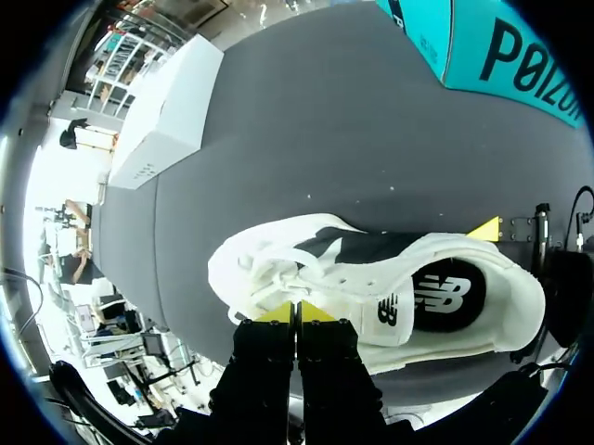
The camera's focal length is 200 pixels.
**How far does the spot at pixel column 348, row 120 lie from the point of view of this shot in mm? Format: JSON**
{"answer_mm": 191}

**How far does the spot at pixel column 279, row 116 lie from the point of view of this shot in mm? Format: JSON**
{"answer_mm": 229}

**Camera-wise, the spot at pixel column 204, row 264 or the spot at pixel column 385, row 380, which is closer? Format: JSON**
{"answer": "spot at pixel column 385, row 380"}

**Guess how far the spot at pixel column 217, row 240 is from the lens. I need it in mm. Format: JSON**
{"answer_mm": 263}

